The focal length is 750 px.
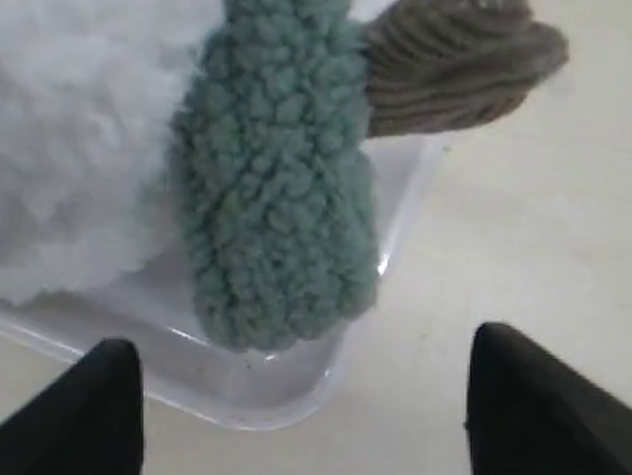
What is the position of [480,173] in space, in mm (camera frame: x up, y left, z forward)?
(22, -55, 256)

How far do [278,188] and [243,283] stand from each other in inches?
0.68

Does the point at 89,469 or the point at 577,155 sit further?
the point at 577,155

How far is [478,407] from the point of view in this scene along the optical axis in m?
0.116

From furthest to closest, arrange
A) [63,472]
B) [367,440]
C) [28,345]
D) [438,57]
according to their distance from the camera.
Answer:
[367,440] → [28,345] → [438,57] → [63,472]

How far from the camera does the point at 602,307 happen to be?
263 mm

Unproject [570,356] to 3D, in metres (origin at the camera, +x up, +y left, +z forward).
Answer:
(-0.040, -0.085, 0.261)

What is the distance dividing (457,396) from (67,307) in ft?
0.422

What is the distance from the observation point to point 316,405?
0.241 m

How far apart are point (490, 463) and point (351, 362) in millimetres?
136

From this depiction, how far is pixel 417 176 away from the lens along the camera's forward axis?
0.246 metres

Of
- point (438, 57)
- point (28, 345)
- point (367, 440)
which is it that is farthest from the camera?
point (367, 440)

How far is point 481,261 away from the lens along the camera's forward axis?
0.838 feet

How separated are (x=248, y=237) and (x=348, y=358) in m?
0.139

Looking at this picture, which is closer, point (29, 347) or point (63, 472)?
point (63, 472)

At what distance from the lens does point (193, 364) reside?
0.235 m

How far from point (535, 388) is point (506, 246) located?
0.166m

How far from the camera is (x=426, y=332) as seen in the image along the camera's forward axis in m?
0.252

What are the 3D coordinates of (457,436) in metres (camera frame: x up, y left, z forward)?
(-0.065, -0.046, 0.254)

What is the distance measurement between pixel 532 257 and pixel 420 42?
16.7cm

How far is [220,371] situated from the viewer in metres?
0.236

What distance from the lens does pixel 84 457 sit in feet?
0.301
